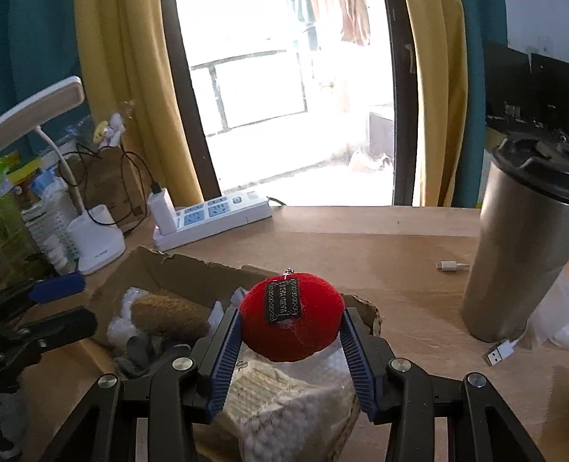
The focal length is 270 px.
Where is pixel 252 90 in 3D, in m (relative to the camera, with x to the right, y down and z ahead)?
(-0.246, -1.075, 1.816)

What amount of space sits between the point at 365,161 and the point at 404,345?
80.90 inches

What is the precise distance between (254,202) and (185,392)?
0.353m

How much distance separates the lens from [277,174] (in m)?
2.248

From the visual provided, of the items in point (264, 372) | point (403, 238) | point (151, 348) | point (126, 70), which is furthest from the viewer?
point (126, 70)

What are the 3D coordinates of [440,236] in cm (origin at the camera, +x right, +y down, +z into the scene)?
(20.5, 0.5, 30.6)

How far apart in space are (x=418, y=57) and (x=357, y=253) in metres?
0.669

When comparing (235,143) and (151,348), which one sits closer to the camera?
(151,348)

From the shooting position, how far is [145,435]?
0.155 metres

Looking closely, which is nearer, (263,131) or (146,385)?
(146,385)

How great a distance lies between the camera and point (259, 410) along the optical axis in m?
0.111

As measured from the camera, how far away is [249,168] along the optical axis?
218.2 cm

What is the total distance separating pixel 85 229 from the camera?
372 millimetres

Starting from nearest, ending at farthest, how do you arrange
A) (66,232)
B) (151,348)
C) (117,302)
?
(151,348)
(117,302)
(66,232)

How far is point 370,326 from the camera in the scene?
0.163 metres

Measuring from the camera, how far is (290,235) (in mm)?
369

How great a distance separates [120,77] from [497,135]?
1.215 meters

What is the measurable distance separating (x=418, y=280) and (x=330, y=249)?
11.5 cm

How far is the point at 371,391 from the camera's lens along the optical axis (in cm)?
6.7

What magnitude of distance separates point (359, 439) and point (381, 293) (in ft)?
0.487

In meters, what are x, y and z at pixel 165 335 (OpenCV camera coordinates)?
(-0.105, 0.090, 0.201)

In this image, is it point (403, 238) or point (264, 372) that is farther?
point (403, 238)

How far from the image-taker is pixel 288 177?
7.432 ft
